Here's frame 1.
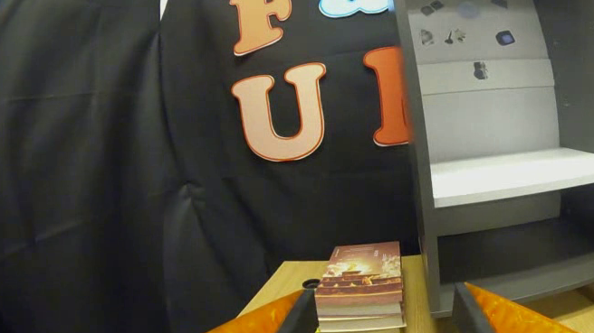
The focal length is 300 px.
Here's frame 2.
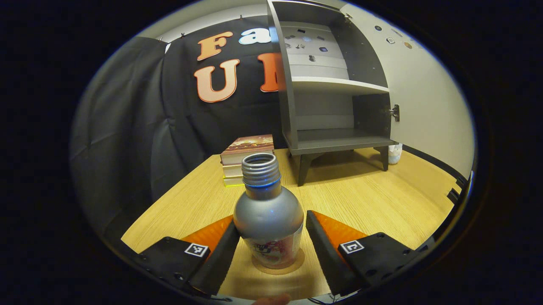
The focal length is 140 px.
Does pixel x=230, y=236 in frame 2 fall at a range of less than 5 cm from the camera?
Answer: No
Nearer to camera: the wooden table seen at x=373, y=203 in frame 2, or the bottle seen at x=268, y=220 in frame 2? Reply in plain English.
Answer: The bottle is closest.
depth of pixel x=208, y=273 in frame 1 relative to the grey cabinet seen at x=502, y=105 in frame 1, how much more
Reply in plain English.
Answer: 43.0 cm farther.
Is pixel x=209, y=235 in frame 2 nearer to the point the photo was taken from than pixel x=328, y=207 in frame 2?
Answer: Yes
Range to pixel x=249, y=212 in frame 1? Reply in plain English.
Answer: Roughly 100.0 cm from the viewpoint.
